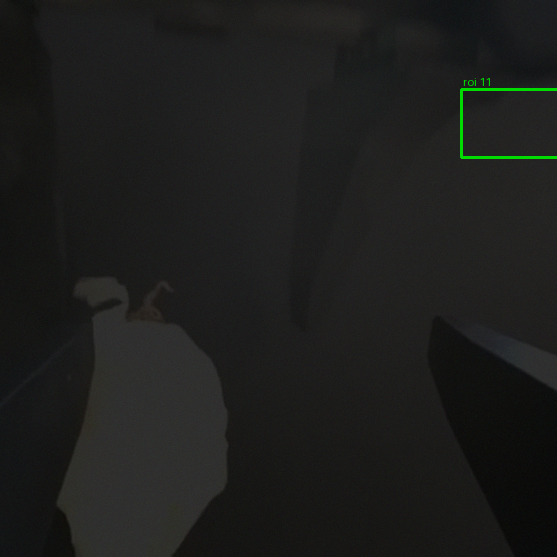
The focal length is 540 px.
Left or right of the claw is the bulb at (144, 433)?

left

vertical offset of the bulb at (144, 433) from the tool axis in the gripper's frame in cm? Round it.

2 down

